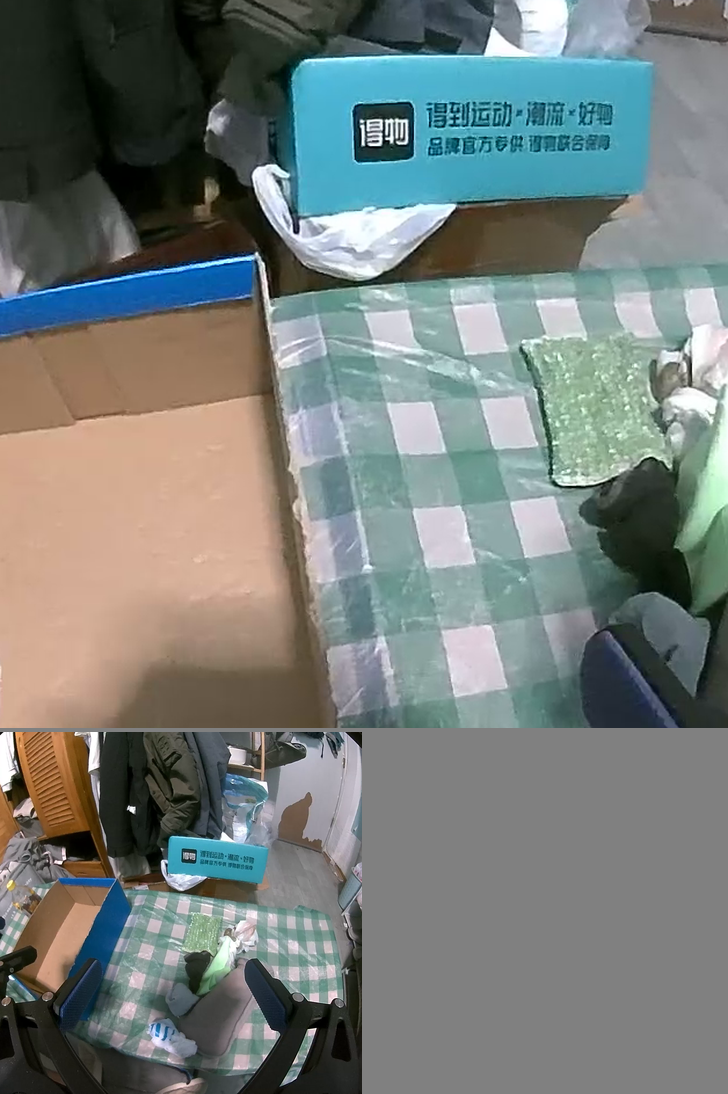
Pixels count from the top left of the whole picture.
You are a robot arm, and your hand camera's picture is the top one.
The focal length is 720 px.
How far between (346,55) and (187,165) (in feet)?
1.411

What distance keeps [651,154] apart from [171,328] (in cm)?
120.2

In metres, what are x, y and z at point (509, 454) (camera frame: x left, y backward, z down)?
(-0.087, -0.413, 0.053)

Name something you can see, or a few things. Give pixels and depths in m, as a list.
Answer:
- teal box (473, 133): 0.589 m
- glittery green sponge cloth (596, 404): 0.423 m
- pale green cloth (718, 497): 0.359 m
- crumpled white rag (706, 360): 0.435 m
- open cardboard shoebox (104, 567): 0.351 m
- black sock (642, 526): 0.357 m

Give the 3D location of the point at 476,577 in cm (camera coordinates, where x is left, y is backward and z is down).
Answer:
(-6.0, -35.8, 11.1)

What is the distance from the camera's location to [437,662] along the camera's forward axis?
12.77 inches

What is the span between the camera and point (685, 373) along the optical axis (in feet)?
1.435

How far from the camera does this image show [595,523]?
39.1 centimetres

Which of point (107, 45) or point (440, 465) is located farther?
point (107, 45)

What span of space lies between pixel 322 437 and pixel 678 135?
127.8 centimetres

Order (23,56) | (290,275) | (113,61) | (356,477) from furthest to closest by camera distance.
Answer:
(290,275) → (113,61) → (23,56) → (356,477)

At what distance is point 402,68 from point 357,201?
12.2 centimetres

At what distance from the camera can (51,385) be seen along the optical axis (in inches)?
14.59

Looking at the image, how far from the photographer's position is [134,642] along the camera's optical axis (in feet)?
1.073

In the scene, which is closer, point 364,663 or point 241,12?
point 364,663

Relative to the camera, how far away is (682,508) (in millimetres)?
373

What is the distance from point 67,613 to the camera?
13.15 inches

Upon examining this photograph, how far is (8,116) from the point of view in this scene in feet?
1.721
